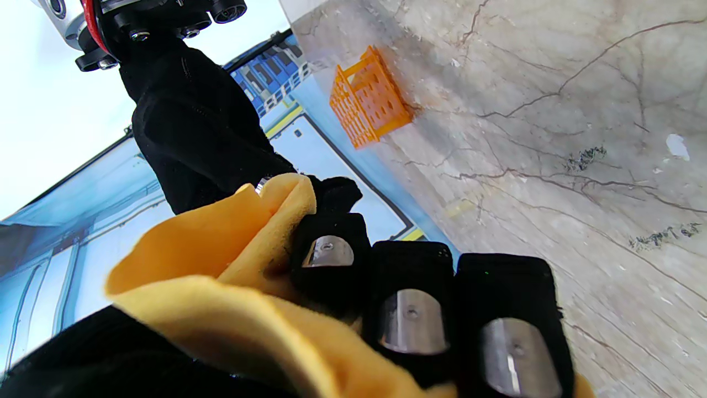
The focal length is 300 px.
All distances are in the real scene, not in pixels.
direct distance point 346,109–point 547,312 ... 0.40 m
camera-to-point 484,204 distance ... 0.32 m
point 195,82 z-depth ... 0.16 m
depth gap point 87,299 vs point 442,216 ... 0.19 m
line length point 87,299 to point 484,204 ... 0.84 m
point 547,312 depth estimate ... 0.08 m
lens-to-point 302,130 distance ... 0.85 m
